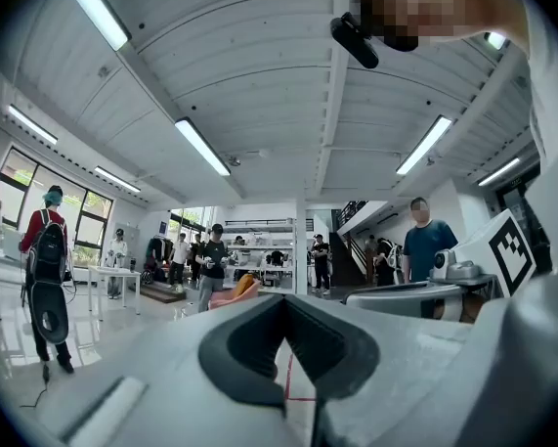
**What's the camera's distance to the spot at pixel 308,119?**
1.67 m

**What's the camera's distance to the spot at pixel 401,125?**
1.49 m

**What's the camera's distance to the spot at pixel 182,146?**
2.04 m

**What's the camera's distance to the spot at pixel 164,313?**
2.30 m

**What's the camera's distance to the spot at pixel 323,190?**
3.49 m

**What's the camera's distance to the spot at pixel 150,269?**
3.99 m

